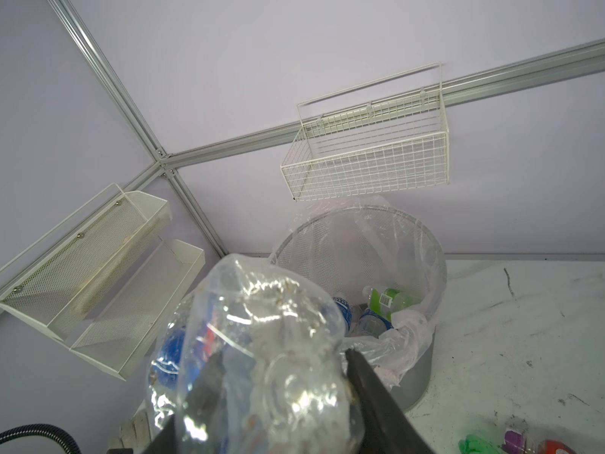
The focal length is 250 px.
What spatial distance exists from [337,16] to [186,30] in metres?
0.317

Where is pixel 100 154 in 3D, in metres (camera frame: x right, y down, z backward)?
(-0.523, -0.175, -0.617)

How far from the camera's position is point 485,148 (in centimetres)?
51.8

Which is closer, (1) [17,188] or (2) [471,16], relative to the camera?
(2) [471,16]

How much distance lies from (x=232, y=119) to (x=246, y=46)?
0.524 ft

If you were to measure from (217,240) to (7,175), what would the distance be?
57.5 centimetres

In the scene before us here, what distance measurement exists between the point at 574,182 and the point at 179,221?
979 millimetres

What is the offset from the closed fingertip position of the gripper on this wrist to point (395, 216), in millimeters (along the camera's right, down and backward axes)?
(161, -64, -344)

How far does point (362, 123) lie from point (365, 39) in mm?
135

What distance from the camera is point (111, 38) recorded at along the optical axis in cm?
56.3

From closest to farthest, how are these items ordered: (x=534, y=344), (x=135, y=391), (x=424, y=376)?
(x=424, y=376) < (x=534, y=344) < (x=135, y=391)

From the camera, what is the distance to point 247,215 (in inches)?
32.77

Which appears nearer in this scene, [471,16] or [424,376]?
[471,16]

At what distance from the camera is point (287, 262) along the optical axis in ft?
1.542

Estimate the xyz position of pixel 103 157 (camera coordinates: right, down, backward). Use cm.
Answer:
(-52.1, -17.0, -62.1)

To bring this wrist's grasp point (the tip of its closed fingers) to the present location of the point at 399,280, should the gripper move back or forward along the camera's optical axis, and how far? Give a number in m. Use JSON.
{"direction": "forward", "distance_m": 0.409}

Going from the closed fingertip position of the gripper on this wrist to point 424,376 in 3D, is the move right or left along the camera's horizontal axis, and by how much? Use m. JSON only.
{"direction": "right", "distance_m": 0.214}

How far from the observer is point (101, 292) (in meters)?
0.492

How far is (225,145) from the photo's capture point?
657 millimetres

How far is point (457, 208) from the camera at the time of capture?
0.618m

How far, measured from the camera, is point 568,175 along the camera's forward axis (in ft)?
1.678

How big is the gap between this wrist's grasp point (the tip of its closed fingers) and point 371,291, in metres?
0.517

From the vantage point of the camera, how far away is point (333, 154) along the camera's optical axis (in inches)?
23.51

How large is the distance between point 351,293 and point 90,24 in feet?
2.800

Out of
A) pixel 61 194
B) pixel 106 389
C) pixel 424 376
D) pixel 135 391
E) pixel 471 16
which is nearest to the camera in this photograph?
pixel 471 16

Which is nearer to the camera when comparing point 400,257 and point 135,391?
point 400,257

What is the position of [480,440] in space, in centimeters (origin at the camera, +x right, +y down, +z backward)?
(24.7, 27.9, -38.4)
